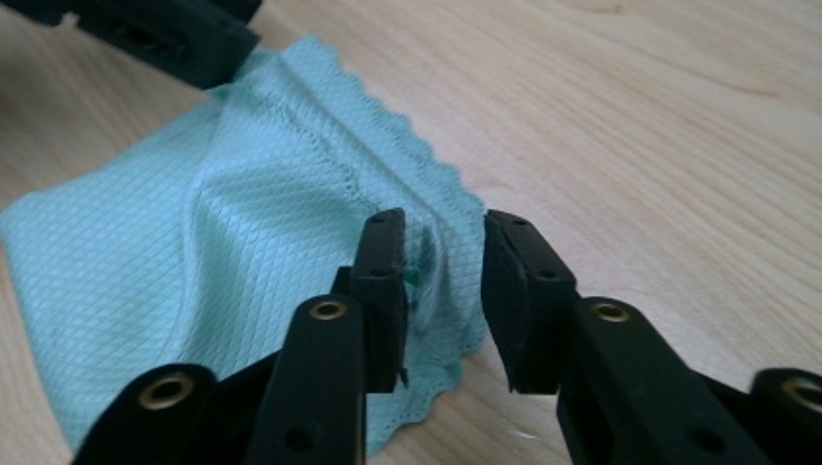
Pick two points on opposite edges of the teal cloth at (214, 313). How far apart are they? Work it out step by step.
Real span ≈ 12.2 cm
Edges: (57, 412), (450, 166)
Apparent span = √((450 - 57)² + (412 - 166)²) = 464 px
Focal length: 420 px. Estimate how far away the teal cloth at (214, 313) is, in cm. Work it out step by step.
Depth = focal length · real span / apparent span = 420 · 12.2 / 464 = 11.0 cm
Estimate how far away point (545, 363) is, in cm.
7.3
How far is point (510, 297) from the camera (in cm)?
7.8
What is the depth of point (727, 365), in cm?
11.8
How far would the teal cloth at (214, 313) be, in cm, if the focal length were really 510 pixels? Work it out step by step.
Depth = focal length · real span / apparent span = 510 · 12.2 / 464 = 13.4 cm
